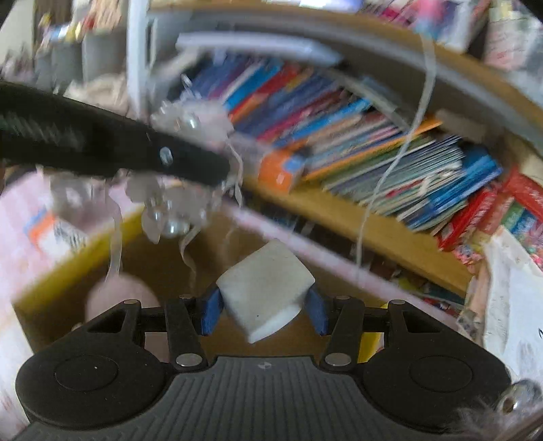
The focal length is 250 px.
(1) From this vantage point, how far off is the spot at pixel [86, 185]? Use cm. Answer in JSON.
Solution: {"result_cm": 36.7}
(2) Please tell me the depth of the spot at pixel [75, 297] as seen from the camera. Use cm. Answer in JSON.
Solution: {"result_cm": 19.1}
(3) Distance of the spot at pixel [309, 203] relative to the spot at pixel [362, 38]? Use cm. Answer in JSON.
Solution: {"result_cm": 28.8}
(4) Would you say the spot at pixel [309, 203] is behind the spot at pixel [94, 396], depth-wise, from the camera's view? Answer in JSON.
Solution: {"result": true}
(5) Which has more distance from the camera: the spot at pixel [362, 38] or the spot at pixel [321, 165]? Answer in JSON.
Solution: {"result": "spot at pixel [321, 165]"}
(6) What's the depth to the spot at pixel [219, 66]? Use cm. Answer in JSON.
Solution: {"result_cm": 40.6}
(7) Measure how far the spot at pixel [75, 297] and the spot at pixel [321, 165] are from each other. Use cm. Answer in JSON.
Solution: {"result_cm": 39.6}
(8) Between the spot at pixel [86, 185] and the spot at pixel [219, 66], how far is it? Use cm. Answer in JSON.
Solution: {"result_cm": 32.7}
